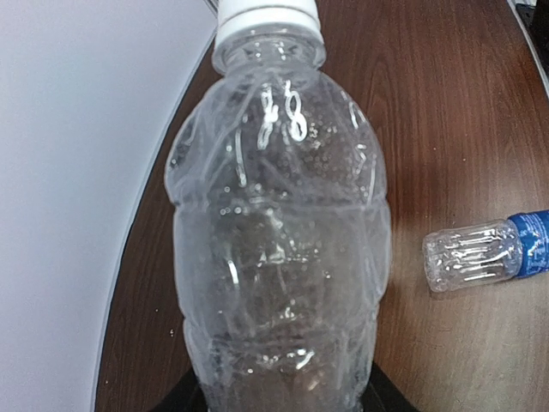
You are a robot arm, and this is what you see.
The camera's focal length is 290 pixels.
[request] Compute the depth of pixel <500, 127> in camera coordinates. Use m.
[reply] Pixel <500, 127> sits about 0.305 m away.
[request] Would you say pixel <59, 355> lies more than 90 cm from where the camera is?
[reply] no
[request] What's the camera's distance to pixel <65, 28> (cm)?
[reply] Around 33.1 cm.
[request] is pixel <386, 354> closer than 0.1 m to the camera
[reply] no
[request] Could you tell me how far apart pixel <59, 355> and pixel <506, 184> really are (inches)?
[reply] The distance is about 29.6 in.
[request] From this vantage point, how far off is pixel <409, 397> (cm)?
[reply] Pixel <409, 397> sits about 25.2 cm away.
